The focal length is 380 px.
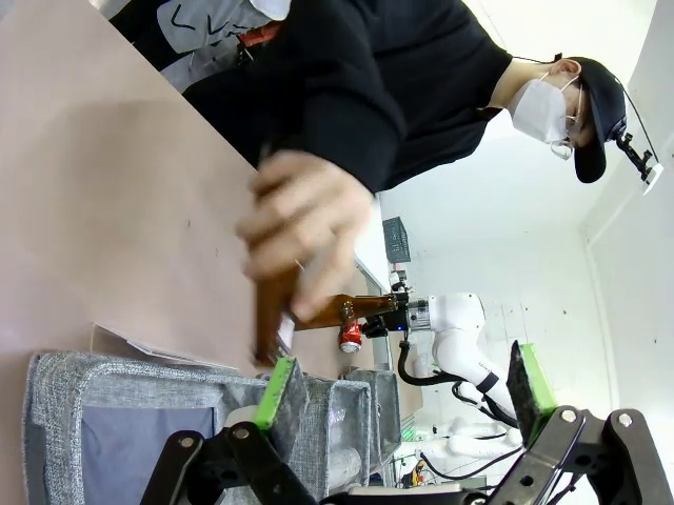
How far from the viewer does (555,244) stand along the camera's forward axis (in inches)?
133.67

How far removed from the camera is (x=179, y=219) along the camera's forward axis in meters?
0.429

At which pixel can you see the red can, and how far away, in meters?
(352, 337), 0.907 meters

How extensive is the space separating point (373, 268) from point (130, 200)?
3.850ft

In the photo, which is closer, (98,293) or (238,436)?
(238,436)

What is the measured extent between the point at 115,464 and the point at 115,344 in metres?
0.112

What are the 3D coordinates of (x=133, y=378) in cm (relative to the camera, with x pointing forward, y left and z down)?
(30.1, 18.5, 10.9)

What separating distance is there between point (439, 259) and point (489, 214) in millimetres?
780

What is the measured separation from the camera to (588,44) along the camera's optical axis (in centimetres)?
164.5

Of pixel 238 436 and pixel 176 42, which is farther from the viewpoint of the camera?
pixel 176 42

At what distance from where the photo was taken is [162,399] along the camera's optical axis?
336mm

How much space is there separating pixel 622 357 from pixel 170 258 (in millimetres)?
3664

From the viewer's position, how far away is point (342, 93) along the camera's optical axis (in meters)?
0.330

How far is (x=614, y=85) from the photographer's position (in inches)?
19.65

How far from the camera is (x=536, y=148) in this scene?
247.7 centimetres

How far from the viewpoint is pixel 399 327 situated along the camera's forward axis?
0.880 metres

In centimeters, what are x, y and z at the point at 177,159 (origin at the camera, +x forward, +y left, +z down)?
(44.0, 20.0, -12.4)

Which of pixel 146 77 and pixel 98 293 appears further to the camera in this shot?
pixel 146 77
